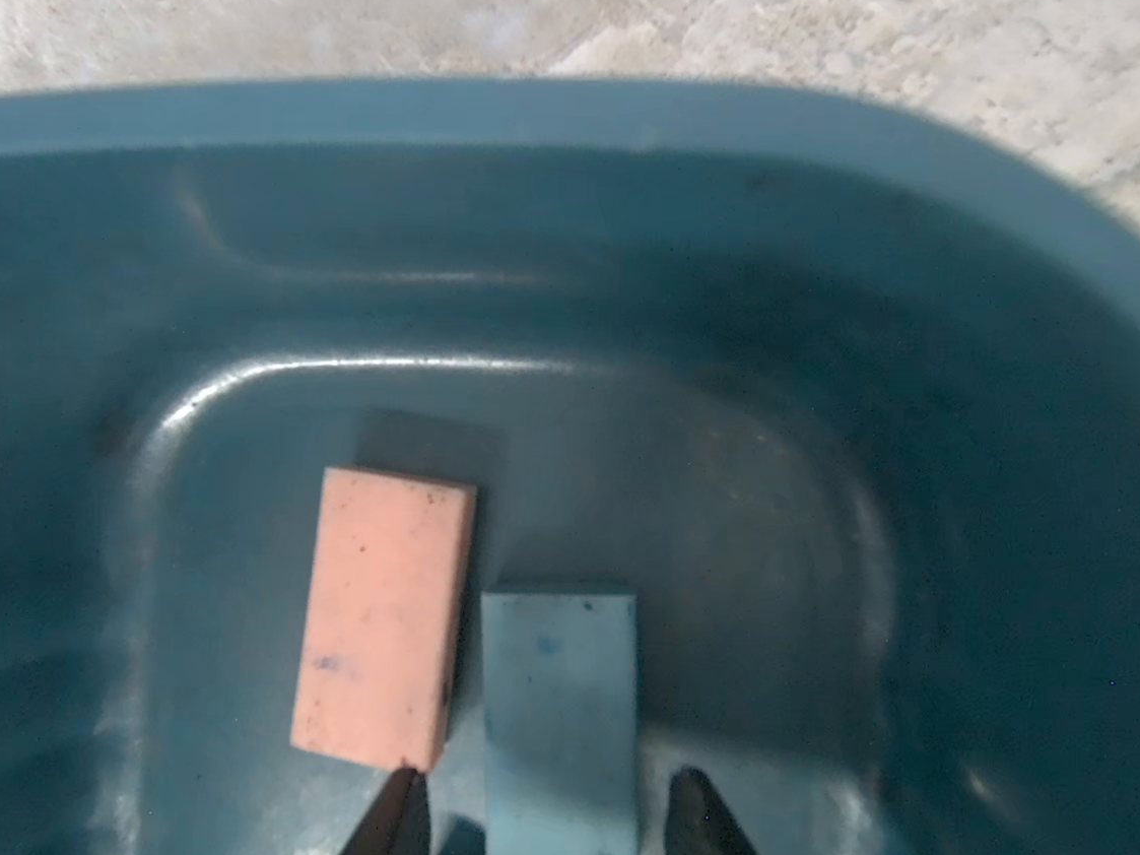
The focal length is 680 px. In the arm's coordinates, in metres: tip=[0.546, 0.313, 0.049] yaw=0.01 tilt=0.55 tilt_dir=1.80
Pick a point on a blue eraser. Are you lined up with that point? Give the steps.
Blue eraser: at (558, 735)
Going straight down, the gripper lands at: (568, 765)
Error right in the picture ≈ -0.001 m
Error up in the picture ≈ 0.005 m
Picture right, in the arm's axes = (cos(yaw), sin(yaw)) = (cos(0.01), sin(0.01)) = (1.000, 0.010)
Picture up, in the arm's axes = (-sin(yaw), cos(yaw)) = (-0.010, 1.000)
Move = error right × picture right + error up × picture up = -0.001 × (1.000, 0.010) + 0.005 × (-0.010, 1.000) = (-0.001, 0.005) m
Goal = tip + move = (0.546, 0.313) + (-0.001, 0.005) = (0.545, 0.318) m
Length of the move = √((-0.001)² + 0.005²) = 0.005 m
Lined up (within 0.02 m)? 0.005 < 0.02, so yes
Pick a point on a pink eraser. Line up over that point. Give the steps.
Pink eraser: at (386, 618)
Going straight down, the gripper lands at: (568, 765)
Error right in the picture ≈ -0.030 m
Error up in the picture ≈ 0.021 m
Picture right, in the arm's axes = (cos(yaw), sin(yaw)) = (cos(0.01), sin(0.01)) = (1.000, 0.010)
Picture up, in the arm's axes = (-sin(yaw), cos(yaw)) = (-0.010, 1.000)
Move = error right × picture right + error up × picture up = -0.030 × (1.000, 0.010) + 0.021 × (-0.010, 1.000) = (-0.030, 0.021) m
Goal = tip + move = (0.546, 0.313) + (-0.030, 0.021) = (0.516, 0.334) m
Length of the move = √((-0.030)² + 0.021²) = 0.037 m
Already lined up (within 0.02 m)? 0.037 ≥ 0.02, so no
